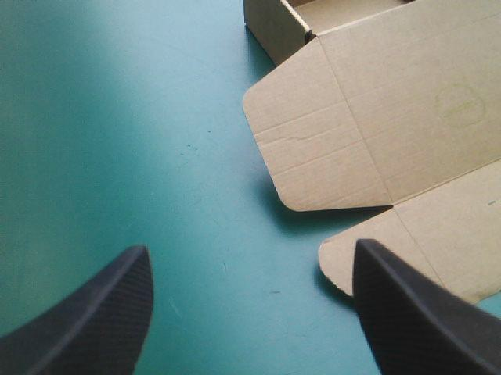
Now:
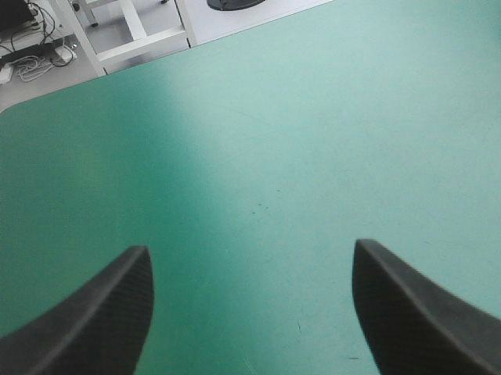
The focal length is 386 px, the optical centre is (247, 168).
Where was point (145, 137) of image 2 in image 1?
[63, 69]
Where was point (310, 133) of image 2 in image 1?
[244, 73]
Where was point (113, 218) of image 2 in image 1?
[24, 156]
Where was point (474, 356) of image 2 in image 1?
on the gripper
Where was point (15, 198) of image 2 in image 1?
out of view
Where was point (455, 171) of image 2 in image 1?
hidden
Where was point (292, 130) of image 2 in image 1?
[226, 68]
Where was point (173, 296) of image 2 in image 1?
[94, 238]
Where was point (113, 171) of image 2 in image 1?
[24, 105]
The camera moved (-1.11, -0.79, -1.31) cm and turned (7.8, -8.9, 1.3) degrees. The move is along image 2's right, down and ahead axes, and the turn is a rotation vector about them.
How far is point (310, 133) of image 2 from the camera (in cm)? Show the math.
In image 1: (244, 73)
Lens distortion: small
Without the rotation = (244, 73) rotated by (-7.8, 8.9, -1.3) degrees = (302, 126)
Shift in x = 302 - 310 = -8 px, too small to triangulate
Depth by eye: about 49.9 cm
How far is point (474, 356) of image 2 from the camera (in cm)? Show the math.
In image 1: it moves with the camera, so can't triangulate
Depth by eye: about 6.0 cm
